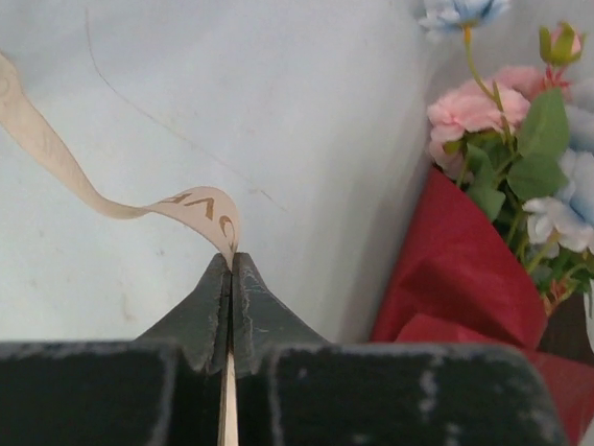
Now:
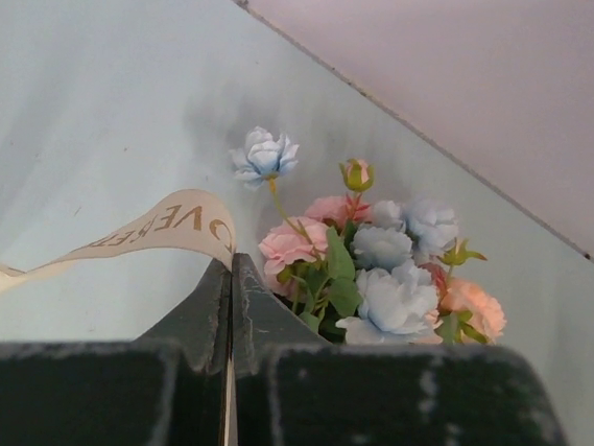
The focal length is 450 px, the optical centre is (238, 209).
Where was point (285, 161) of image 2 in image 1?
[498, 3]
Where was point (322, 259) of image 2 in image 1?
[510, 133]
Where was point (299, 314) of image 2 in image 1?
[466, 188]
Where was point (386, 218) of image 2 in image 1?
[591, 101]
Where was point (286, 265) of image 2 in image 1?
[466, 133]
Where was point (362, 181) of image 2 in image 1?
[571, 51]
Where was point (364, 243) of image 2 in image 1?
[567, 123]
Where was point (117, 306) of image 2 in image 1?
[279, 129]
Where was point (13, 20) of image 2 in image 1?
out of view
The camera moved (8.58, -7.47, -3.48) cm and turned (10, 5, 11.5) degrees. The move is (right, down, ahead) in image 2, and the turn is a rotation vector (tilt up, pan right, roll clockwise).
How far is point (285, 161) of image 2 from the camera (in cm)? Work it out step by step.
In image 1: (498, 3)
Lens distortion: small
Corrected for the turn = (498, 3) rotated by (-10, -5, -11.5) degrees = (400, 59)
Shift in x = 400 − 285 = 115 px
Pixels from centre = 400 − 238 = 162 px
Depth = (focal length × move right − pixels from centre × move ahead) ÷ shift = (450 × 8.58 − 162 × (-3.48)) ÷ 115 = (3861 − (-563.76)) ÷ 115 = 4424.76 ÷ 115 = 38.5 cm
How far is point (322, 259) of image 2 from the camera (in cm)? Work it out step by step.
In image 1: (510, 133)
Lens distortion: small
Corrected for the turn = (510, 133) rotated by (-10, -5, -11.5) degrees = (442, 168)
Shift in x = 442 − 322 = 120 px
Pixels from centre = 442 − 238 = 204 px
Depth = (focal length × move right − pixels from centre × move ahead) ÷ shift = (450 × 8.58 − 204 × (-3.48)) ÷ 120 = (3861 − (-709.92)) ÷ 120 = 4570.92 ÷ 120 = 38.1 cm
